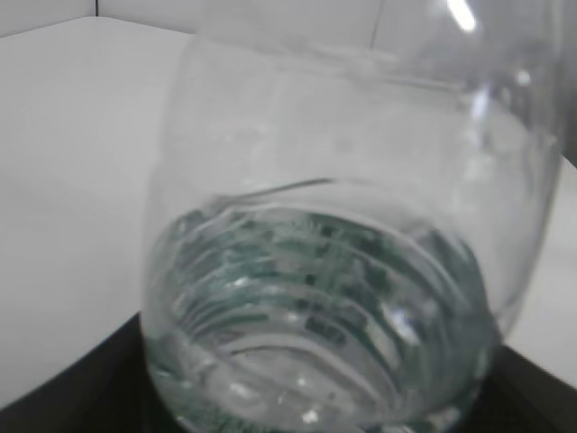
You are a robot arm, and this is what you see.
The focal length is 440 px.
**Question:** What distance separates the surface at x=184, y=207 from the camera?
Options: 48 cm | 13 cm | 26 cm
**Answer:** 26 cm

**Question:** Depth of the surface at x=143, y=203 from the viewer?
Options: 25 cm | 16 cm
**Answer:** 25 cm

**Question:** Need the closer of the surface at x=132, y=186 and the surface at x=512, y=308 to the camera.
Options: the surface at x=132, y=186 | the surface at x=512, y=308
**Answer:** the surface at x=512, y=308

**Question:** How far back from the lens is the surface at x=123, y=243?
Options: 39 cm | 22 cm
**Answer:** 22 cm

